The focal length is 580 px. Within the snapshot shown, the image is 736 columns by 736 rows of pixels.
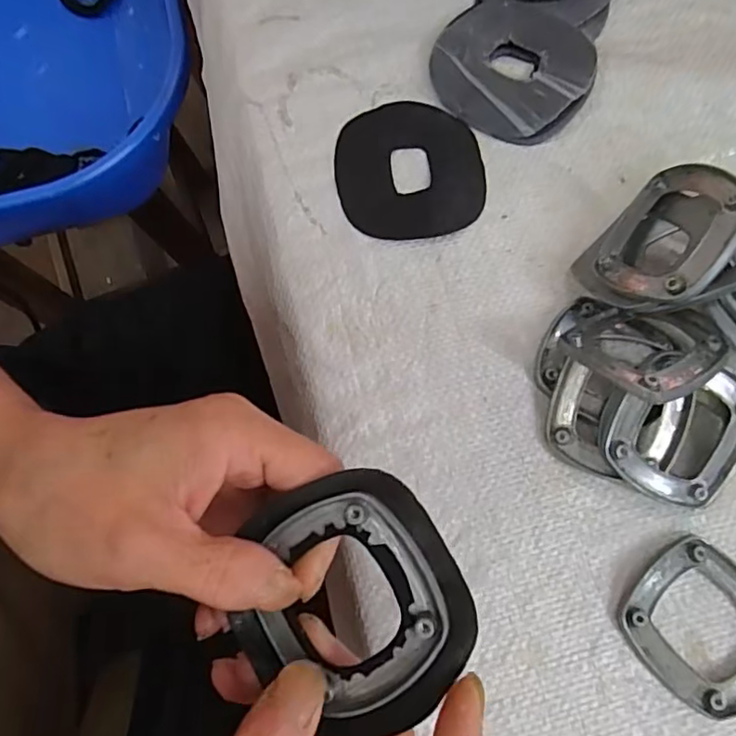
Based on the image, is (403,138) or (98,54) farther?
(98,54)

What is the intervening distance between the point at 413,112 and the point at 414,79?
20 mm

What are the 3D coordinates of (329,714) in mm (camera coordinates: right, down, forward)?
(-11, 107, 182)

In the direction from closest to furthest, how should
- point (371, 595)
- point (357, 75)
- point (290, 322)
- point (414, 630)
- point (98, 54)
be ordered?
point (414, 630), point (371, 595), point (290, 322), point (357, 75), point (98, 54)

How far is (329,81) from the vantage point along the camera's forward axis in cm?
31.5

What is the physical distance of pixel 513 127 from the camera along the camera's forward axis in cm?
30.2

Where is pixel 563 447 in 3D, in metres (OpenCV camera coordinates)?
(0.088, 0.035, 0.254)

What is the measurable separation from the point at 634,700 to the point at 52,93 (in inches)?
29.76

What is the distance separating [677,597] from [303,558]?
16.5 centimetres

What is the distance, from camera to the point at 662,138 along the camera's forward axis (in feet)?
0.981

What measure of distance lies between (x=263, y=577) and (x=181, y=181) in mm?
1012

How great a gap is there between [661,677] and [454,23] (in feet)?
1.115

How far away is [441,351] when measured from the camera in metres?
0.274

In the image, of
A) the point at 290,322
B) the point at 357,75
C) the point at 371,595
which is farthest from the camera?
the point at 357,75

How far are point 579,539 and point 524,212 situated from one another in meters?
0.163

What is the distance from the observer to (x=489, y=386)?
0.269 metres

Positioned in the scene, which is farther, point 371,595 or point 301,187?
point 301,187

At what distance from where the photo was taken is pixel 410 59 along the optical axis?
0.317m

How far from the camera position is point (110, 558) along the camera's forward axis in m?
0.167

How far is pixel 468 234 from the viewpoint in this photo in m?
0.290

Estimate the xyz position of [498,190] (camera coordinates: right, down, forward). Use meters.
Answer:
(0.070, -0.094, 0.298)

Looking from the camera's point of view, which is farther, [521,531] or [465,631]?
[521,531]

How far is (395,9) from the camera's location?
0.329 m
